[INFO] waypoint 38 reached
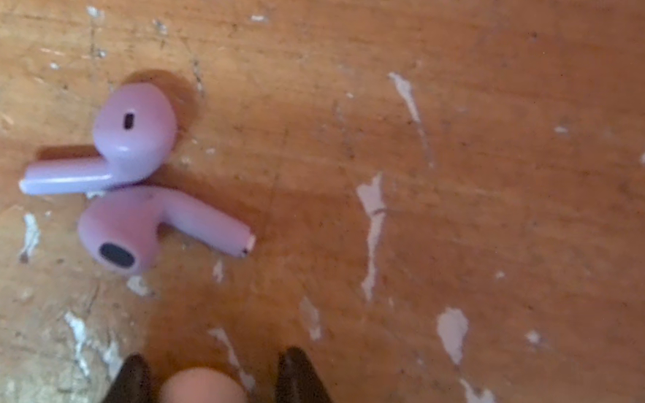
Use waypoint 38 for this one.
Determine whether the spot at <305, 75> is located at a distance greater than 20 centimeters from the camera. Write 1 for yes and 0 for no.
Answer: 0
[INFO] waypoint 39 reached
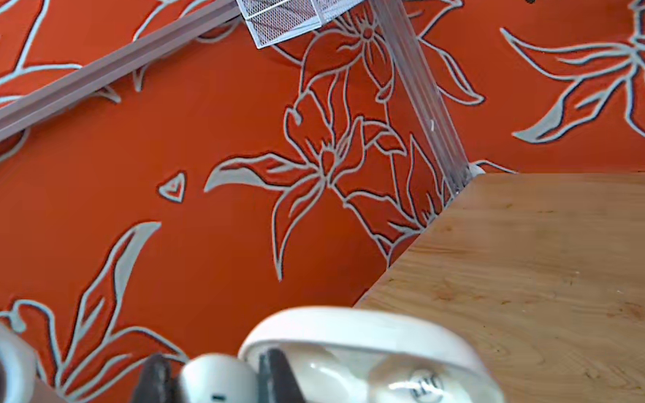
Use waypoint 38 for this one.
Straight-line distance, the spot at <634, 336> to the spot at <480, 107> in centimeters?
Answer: 5.0 centimeters or so.
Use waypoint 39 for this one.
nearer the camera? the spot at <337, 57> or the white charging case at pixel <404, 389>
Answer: the white charging case at pixel <404, 389>
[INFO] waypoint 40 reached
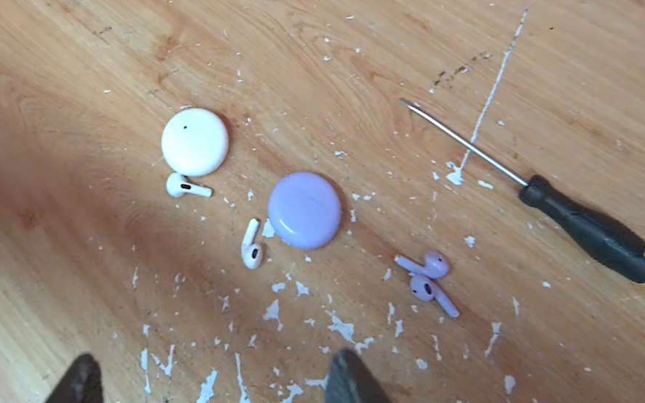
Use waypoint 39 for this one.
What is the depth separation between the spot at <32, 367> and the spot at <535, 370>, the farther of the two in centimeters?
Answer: It's 40.6 centimeters deeper.
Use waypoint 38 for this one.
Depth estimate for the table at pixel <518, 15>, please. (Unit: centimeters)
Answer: That's 10.3 centimeters.
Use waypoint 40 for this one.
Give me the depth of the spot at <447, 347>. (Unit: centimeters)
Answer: I'd say 35.5 centimeters.
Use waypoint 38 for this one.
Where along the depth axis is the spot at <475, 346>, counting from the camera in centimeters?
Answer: 11.2 centimeters, roughly.
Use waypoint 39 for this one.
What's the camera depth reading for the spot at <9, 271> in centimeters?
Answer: Looks like 49.5 centimeters.
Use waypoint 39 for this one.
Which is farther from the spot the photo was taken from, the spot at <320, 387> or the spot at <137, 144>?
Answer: The spot at <137, 144> sits farther back.
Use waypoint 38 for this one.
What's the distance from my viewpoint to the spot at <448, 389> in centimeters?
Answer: 11.3 centimeters or so.
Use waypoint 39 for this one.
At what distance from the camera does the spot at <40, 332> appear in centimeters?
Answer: Somewhere near 52.2 centimeters.
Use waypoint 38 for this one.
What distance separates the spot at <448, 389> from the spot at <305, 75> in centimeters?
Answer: 6.4 centimeters or so.
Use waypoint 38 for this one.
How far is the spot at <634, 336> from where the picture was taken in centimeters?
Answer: 11.7 centimeters from the camera.
